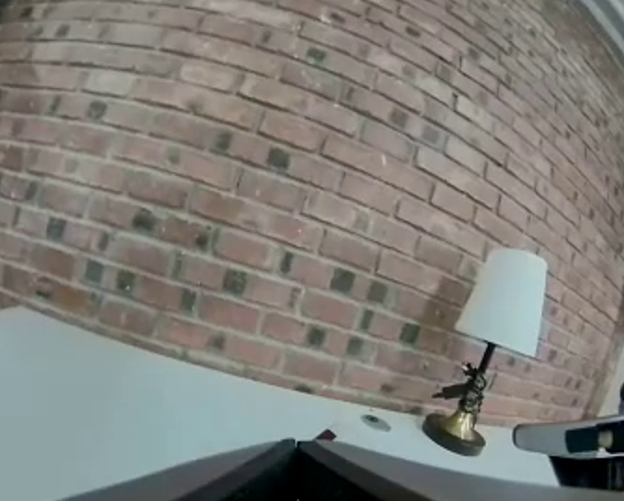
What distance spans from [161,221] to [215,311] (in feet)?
0.60

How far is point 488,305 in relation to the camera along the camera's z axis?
44.0 centimetres

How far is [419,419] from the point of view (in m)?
0.51

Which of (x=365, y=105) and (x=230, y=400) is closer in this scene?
(x=230, y=400)

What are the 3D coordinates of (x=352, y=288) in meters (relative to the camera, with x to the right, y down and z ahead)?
(0.076, 0.071, 0.524)

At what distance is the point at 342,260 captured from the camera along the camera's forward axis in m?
0.52

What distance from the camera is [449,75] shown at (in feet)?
1.92

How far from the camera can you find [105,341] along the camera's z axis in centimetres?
40.3

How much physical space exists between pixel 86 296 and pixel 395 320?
0.59 meters

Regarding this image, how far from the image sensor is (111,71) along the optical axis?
43.2 centimetres

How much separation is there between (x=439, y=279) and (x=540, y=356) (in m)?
0.45

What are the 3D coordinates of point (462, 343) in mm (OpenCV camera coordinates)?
(346, 198, 581)

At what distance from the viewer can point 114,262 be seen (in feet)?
1.41

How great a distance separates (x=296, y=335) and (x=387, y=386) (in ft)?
0.76

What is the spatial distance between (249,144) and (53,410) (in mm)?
484

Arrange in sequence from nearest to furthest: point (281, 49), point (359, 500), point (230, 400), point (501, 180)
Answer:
point (359, 500)
point (230, 400)
point (281, 49)
point (501, 180)

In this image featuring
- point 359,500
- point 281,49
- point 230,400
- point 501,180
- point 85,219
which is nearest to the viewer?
point 359,500

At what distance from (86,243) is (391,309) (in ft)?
1.92

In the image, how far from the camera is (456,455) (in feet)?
1.27

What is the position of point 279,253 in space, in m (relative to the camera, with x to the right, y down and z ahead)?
(-0.057, 0.004, 0.496)

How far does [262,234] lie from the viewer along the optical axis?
49.0cm

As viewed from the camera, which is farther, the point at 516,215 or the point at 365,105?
the point at 516,215

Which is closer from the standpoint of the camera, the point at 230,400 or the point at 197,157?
the point at 230,400
